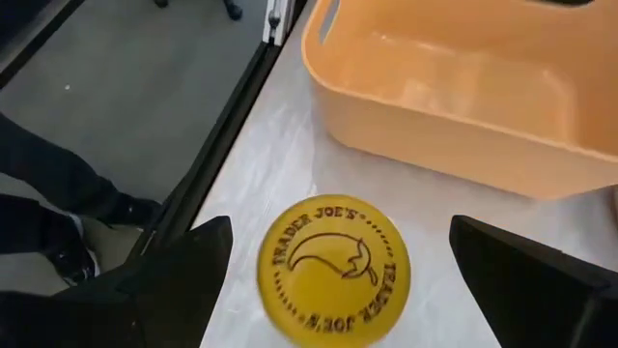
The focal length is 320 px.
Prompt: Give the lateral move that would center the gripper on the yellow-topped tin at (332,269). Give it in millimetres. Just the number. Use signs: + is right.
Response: -5

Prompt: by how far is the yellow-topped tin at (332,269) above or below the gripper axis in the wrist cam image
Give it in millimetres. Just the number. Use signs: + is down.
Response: 6

